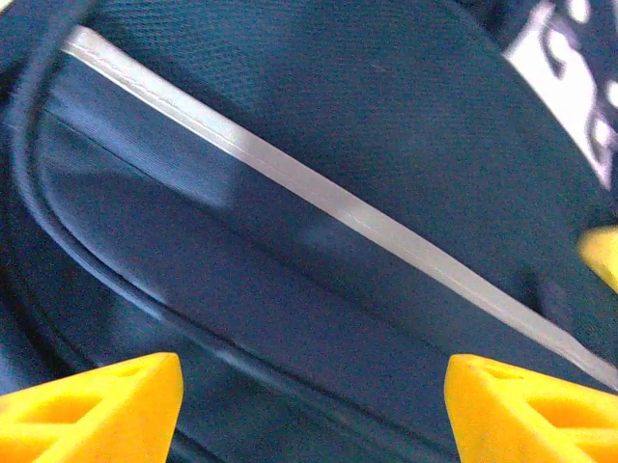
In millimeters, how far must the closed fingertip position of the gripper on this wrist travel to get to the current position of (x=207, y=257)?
44

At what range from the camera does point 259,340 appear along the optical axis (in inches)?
4.50

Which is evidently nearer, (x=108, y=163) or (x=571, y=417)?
(x=571, y=417)

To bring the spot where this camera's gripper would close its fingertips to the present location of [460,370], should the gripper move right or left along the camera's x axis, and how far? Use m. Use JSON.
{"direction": "right", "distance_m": 0.035}

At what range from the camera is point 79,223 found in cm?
10.9

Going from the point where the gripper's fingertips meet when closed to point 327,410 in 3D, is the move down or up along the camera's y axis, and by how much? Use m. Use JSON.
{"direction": "down", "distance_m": 0.026}

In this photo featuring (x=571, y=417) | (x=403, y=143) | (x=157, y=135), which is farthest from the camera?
(x=403, y=143)

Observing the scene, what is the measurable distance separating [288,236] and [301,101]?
0.146 feet

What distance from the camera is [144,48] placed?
115 mm

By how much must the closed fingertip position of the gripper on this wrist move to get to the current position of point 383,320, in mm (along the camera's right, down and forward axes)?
(25, 1, 37)

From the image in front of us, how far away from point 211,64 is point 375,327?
0.101 m

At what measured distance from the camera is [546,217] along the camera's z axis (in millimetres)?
167

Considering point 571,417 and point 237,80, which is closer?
point 571,417

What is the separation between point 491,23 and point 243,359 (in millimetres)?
185

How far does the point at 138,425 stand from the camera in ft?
0.238

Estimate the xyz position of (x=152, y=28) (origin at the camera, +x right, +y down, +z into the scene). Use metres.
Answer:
(-0.048, -0.062, 0.114)

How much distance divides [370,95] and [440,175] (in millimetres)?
40

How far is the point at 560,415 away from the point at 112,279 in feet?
0.368

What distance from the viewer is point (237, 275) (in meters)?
0.117

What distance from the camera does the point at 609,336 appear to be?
0.548 ft

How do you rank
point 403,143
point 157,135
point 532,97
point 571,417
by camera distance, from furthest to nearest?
point 532,97 → point 403,143 → point 157,135 → point 571,417

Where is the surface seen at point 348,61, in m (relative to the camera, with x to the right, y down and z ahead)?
(0.014, -0.060, 0.133)

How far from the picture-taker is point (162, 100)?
0.113m

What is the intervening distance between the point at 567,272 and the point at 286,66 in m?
0.148

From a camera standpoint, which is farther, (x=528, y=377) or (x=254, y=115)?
(x=254, y=115)

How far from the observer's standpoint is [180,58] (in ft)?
0.380

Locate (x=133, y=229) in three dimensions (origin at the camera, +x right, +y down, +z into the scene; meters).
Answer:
(-0.052, -0.001, 0.112)
